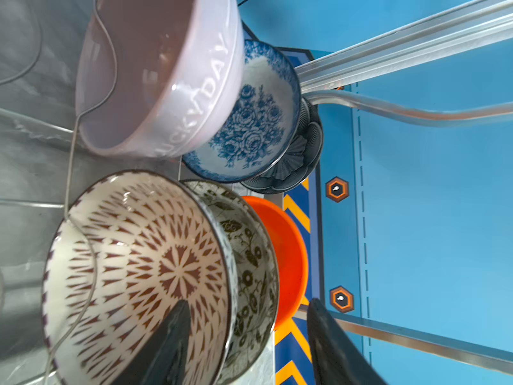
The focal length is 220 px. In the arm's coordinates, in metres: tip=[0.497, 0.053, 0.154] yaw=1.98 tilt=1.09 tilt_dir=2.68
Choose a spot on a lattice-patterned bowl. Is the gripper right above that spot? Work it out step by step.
Lattice-patterned bowl: at (147, 260)
Spot straight below the gripper: (145, 281)
Error right in the image: about 0.001 m
Error up in the image: about 0.012 m
Image right, in the arm's axes = (cos(yaw), sin(yaw)) = (cos(1.98), sin(1.98)) = (-0.398, 0.917)
Image up, in the arm's axes = (-sin(yaw), cos(yaw)) = (-0.917, -0.398)
Move = error right * image right + error up * image up = 0.001 * (-0.398, 0.917) + 0.012 * (-0.917, -0.398) = (-0.011, -0.004) m
New position = tip + move = (0.497, 0.053) + (-0.011, -0.004) = (0.486, 0.049) m
Distance to move = sqrt((-0.011)^2 + (-0.004)^2) = 0.012 m
Lined up (within 0.02 m)? 0.012 < 0.02, so yes
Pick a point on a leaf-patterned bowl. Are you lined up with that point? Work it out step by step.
Leaf-patterned bowl: at (248, 260)
Spot straight below the gripper: (145, 281)
Error right in the image: about 0.059 m
Error up in the image: about 0.008 m
Image right, in the arm's axes = (cos(yaw), sin(yaw)) = (cos(1.98), sin(1.98)) = (-0.398, 0.917)
Image up, in the arm's axes = (-sin(yaw), cos(yaw)) = (-0.917, -0.398)
Move = error right * image right + error up * image up = 0.059 * (-0.398, 0.917) + 0.008 * (-0.917, -0.398) = (-0.031, 0.051) m
New position = tip + move = (0.497, 0.053) + (-0.031, 0.051) = (0.466, 0.104) m
Distance to move = sqrt((-0.031)^2 + 0.051^2) = 0.060 m
Lined up (within 0.02 m)? 0.060 >= 0.02, so no
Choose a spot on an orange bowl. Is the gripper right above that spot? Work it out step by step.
Orange bowl: at (289, 254)
Spot straight below the gripper: (145, 281)
Error right in the image: about 0.102 m
Error up in the image: about 0.010 m
Image right, in the arm's axes = (cos(yaw), sin(yaw)) = (cos(1.98), sin(1.98)) = (-0.398, 0.917)
Image up, in the arm's axes = (-sin(yaw), cos(yaw)) = (-0.917, -0.398)
Move = error right * image right + error up * image up = 0.102 * (-0.398, 0.917) + 0.010 * (-0.917, -0.398) = (-0.050, 0.090) m
New position = tip + move = (0.497, 0.053) + (-0.050, 0.090) = (0.447, 0.143) m
Distance to move = sqrt((-0.050)^2 + 0.090^2) = 0.103 m
Lined up (within 0.02 m)? 0.103 >= 0.02, so no
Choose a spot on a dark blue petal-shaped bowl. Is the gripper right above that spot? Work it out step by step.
Dark blue petal-shaped bowl: at (301, 159)
Spot straight below the gripper: (145, 281)
Error right in the image: about 0.172 m
Error up in the image: about 0.111 m
Image right, in the arm's axes = (cos(yaw), sin(yaw)) = (cos(1.98), sin(1.98)) = (-0.398, 0.917)
Image up, in the arm's axes = (-sin(yaw), cos(yaw)) = (-0.917, -0.398)
Move = error right * image right + error up * image up = 0.172 * (-0.398, 0.917) + 0.111 * (-0.917, -0.398) = (-0.170, 0.114) m
New position = tip + move = (0.497, 0.053) + (-0.170, 0.114) = (0.327, 0.167) m
Distance to move = sqrt((-0.170)^2 + 0.114^2) = 0.205 m
Lined up (within 0.02 m)? 0.205 >= 0.02, so no
